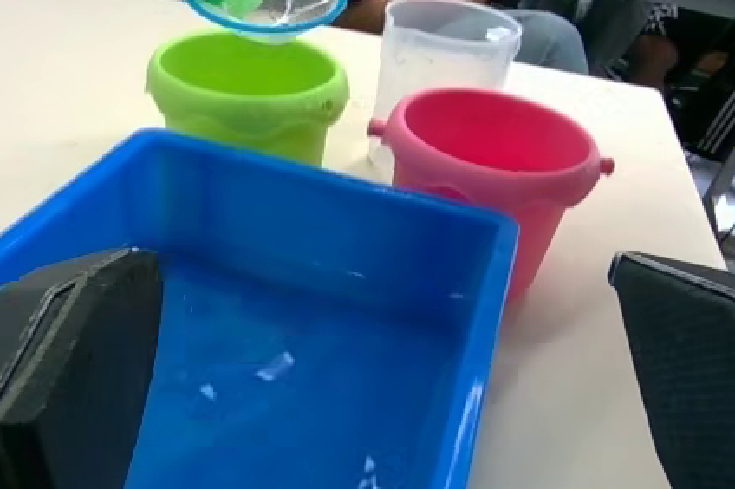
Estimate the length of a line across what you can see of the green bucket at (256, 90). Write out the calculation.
Physical size ~ 10.1 cm
Endpoints: (149, 65), (341, 110)
Size in the image = sqrt((341 - 149)**2 + (110 - 65)**2) = 197 px
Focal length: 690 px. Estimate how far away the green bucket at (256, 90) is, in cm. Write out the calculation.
Depth = focal length * physical size / size in the image = 690 * 10.1 / 197 = 35.4 cm
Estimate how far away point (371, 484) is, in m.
0.25
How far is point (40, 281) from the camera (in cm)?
7.4
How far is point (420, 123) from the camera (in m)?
0.37
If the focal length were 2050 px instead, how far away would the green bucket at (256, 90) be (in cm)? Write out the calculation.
Depth = focal length * physical size / size in the image = 2050 * 10.1 / 197 = 105.1 cm
